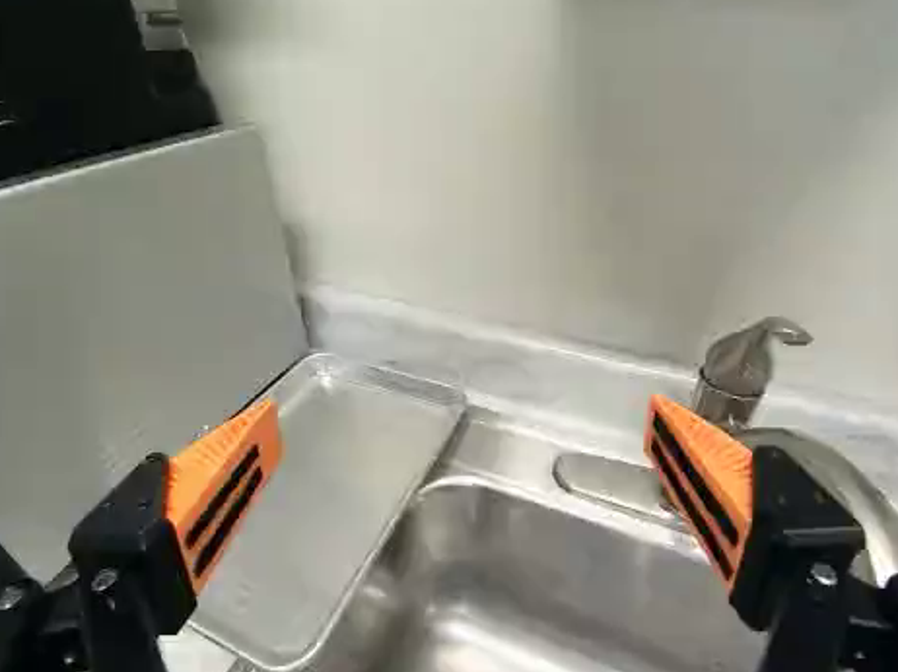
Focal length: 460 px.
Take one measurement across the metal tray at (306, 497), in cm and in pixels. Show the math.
Real size ~ 31.5 cm
Edges: (218, 640), (385, 371)
Size in pixels = sqrt((385 - 218)**2 + (640 - 371)**2) = 317 px
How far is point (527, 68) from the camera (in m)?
0.422
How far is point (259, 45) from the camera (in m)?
0.509
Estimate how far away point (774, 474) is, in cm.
12.2
